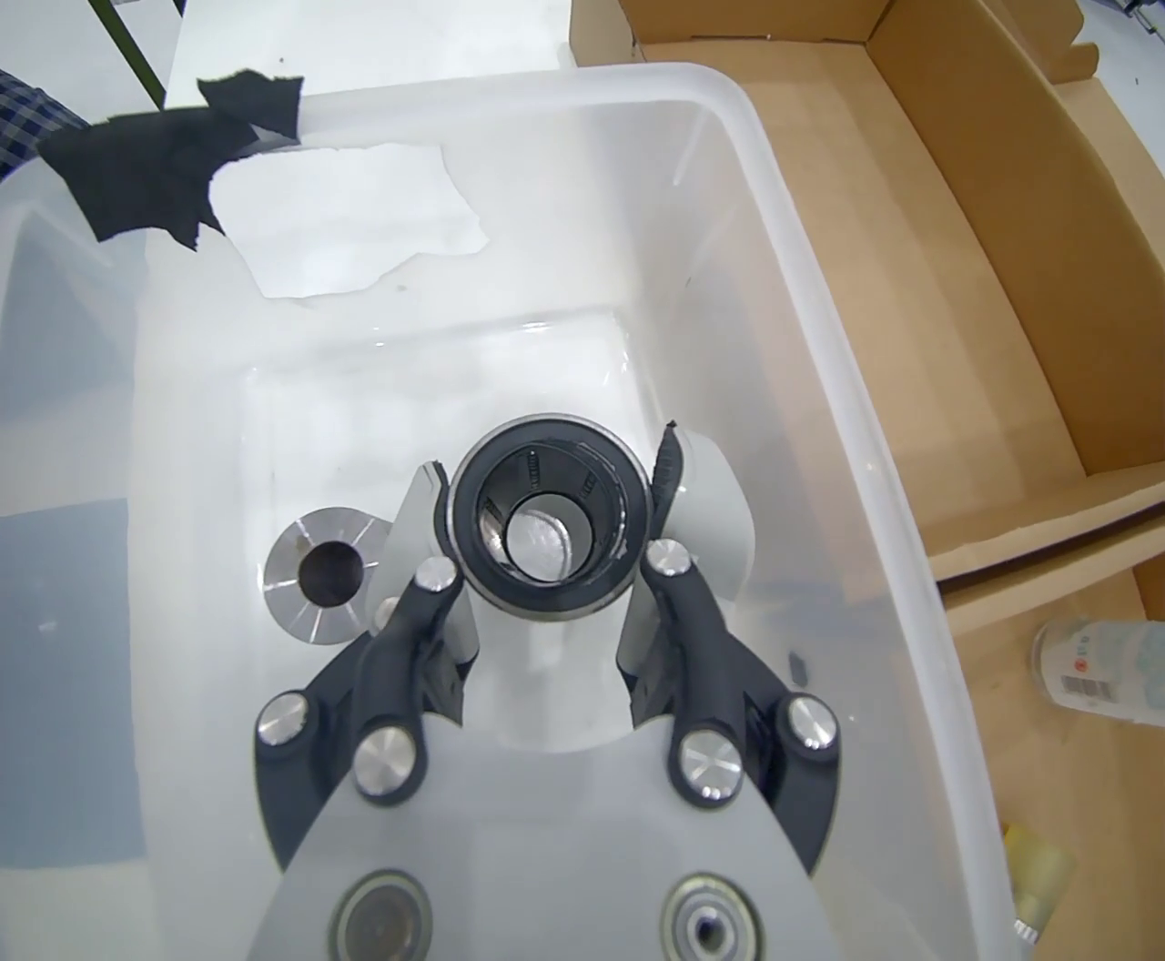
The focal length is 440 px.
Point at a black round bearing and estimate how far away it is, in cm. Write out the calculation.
Location: (464, 511)
Edges: (516, 614), (581, 418)
Apparent size = √((581 − 516)² + (614 − 418)²) = 206 px
True size ≈ 4.9 cm
Distance from the camera = focal length × true size ÷ apparent size = 440 × 4.9 ÷ 206 = 10.5 cm
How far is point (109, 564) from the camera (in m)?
0.157
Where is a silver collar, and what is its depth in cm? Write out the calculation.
Location: (319, 573)
Edges: (304, 641), (337, 507)
Apparent size = √((337 − 304)² + (641 − 507)²) = 138 px
True size ≈ 3.7 cm
Distance from the camera = focal length × true size ÷ apparent size = 440 × 3.7 ÷ 138 = 11.8 cm
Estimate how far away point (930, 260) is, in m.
0.220
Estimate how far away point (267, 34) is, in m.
0.241
